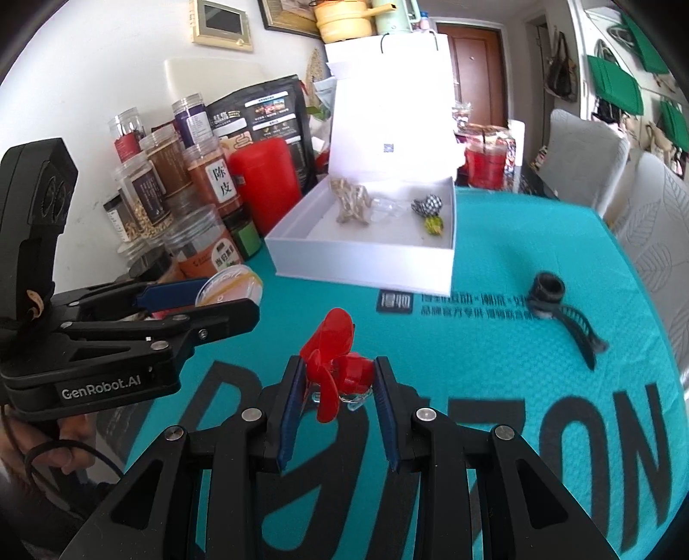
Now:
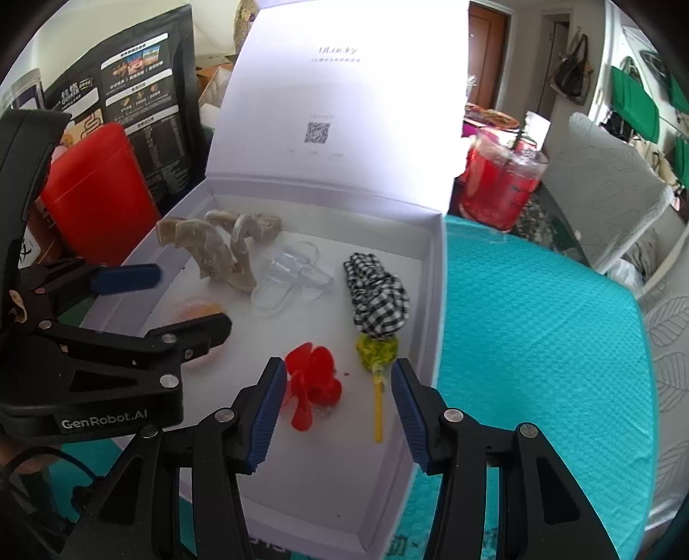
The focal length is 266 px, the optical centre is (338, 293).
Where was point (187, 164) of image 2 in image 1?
[306, 172]
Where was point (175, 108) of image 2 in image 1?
[299, 137]
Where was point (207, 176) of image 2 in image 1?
[329, 174]
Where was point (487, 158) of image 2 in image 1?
[474, 151]
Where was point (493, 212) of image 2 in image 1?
[486, 181]
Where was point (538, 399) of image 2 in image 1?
[525, 247]
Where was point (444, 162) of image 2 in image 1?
[448, 153]
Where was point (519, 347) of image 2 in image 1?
[507, 230]
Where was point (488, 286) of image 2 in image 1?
[486, 210]
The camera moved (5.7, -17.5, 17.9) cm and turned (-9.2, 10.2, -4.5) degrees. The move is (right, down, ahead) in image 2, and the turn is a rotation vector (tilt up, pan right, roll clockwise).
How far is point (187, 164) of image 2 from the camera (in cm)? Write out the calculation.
In image 1: (306, 172)
Lens distortion: too large to triangulate
Estimated depth ≈ 25.7 cm
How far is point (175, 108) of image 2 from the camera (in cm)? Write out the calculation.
In image 1: (299, 137)
Lens distortion: too large to triangulate
Estimated depth ≈ 19.8 cm
